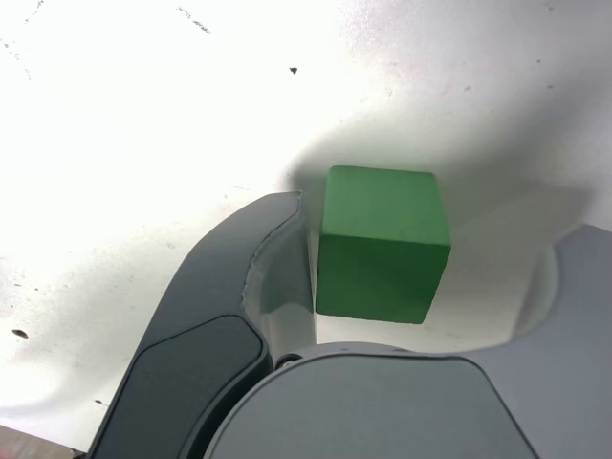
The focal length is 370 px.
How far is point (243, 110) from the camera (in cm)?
13.2
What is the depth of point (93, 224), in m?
0.178
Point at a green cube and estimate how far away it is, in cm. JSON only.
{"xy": [382, 239], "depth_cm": 10.8}
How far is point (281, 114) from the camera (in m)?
0.131
